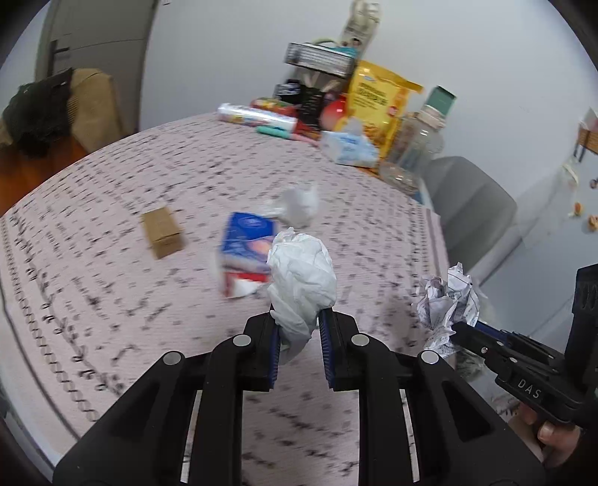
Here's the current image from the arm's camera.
Q1. What distance is the tabletop seen at (111,299) from the camera at?
A1. 15.3 centimeters

Q2. From where this photo was taken, how far away is the white tissue wad seen at (301,276)?
A2. 9.9 centimeters

Q3. Which one is less deep in the scene, the spot at pixel (243,68) or the spot at pixel (201,250)?
A3. the spot at pixel (201,250)

Q4. Which is more close to camera, the spot at pixel (443,310) or the spot at pixel (428,111)?
A4. the spot at pixel (443,310)

Q5. In terms of distance to the camera, which is greater: the spot at pixel (356,310) or the spot at pixel (348,274)?
A5. the spot at pixel (348,274)

Q6. Let me know the depth of the spot at pixel (209,220).
A6. 26.2 centimeters

Q7. Using depth, how far is the white tissue wad seen at (301,276) from the tabletop seen at (111,299)?
A7. 18.3 centimeters

